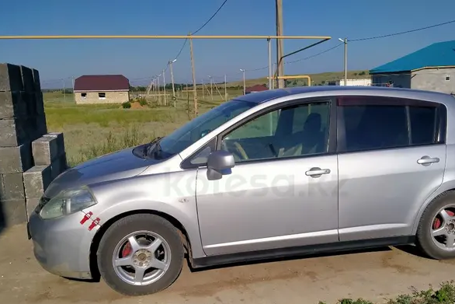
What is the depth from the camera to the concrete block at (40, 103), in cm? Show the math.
Edges: (38, 91), (40, 114)
Real size across the line of sight ≈ 35.1 cm
Size in the image = √((40 − 38)² + (114 − 91)²) = 23 px
Focal length ≈ 470 px
Depth = focal length × real size / size in the image = 470 × 35.1 / 23 = 717.3 cm
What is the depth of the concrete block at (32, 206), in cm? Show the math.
Edges: (28, 198), (28, 220)
Real size across the line of sight ≈ 29.1 cm
Size in the image = 220 − 198 = 22 px
Depth = focal length × real size / size in the image = 470 × 29.1 / 22 = 621.7 cm
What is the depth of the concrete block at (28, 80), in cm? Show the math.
Edges: (25, 66), (29, 91)
Real size across the line of sight ≈ 36.2 cm
Size in the image = √((29 − 25)² + (91 − 66)²) = 25 px
Depth = focal length × real size / size in the image = 470 × 36.2 / 25 = 680.6 cm
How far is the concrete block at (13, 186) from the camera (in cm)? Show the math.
Edges: (13, 173), (13, 199)
Real size across the line of sight ≈ 34.1 cm
Size in the image = 199 − 173 = 26 px
Depth = focal length × real size / size in the image = 470 × 34.1 / 26 = 616.4 cm
